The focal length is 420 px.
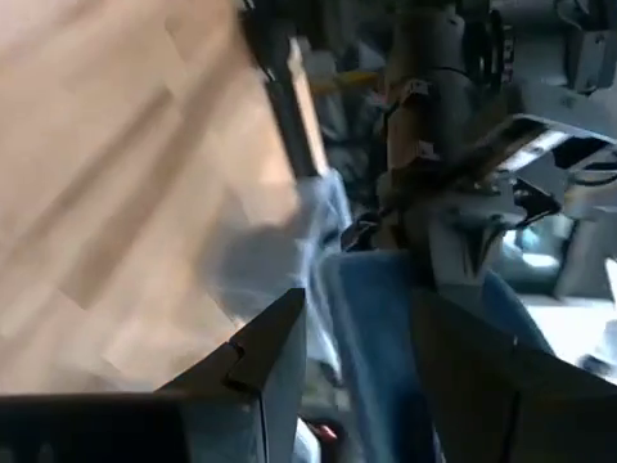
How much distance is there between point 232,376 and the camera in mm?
61

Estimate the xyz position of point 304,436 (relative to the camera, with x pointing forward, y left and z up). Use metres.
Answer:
(0.470, 0.005, -0.233)

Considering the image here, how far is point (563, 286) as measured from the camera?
5118 millimetres

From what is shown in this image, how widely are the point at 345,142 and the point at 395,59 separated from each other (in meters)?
3.115

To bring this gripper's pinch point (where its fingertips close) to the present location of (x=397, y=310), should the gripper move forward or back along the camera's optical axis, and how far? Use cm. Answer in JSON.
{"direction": "forward", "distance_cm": 10.0}

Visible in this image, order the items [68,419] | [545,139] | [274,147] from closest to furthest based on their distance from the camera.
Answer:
[68,419]
[545,139]
[274,147]

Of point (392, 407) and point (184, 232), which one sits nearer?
point (392, 407)

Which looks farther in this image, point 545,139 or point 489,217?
point 489,217

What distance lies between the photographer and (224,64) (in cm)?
54.8

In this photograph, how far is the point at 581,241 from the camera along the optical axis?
4.723 m

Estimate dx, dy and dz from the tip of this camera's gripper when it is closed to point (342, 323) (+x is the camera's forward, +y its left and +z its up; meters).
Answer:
(0.095, -0.002, -0.027)

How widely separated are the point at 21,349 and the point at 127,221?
0.139 meters

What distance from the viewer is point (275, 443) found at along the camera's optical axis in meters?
0.068

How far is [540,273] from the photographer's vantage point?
526.7cm

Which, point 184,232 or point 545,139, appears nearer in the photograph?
point 545,139

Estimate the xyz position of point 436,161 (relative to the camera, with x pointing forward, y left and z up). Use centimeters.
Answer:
(21.7, -6.8, 3.7)

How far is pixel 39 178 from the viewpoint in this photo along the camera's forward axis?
1.027 feet

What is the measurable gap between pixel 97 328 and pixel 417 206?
0.993ft

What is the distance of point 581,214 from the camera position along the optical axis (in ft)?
14.953

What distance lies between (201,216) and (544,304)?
19.733 ft

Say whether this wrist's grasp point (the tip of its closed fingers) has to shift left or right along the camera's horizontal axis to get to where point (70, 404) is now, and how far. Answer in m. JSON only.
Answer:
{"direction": "left", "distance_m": 0.035}

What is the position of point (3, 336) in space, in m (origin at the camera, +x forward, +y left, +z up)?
(0.292, 0.210, -0.072)

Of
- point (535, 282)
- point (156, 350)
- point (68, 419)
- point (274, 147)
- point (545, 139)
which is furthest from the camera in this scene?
point (535, 282)

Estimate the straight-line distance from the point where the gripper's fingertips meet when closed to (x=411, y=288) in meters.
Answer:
0.114

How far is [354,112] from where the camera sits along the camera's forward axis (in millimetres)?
3405

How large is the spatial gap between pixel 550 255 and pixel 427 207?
576.1 cm

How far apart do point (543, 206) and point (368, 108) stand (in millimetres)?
3268
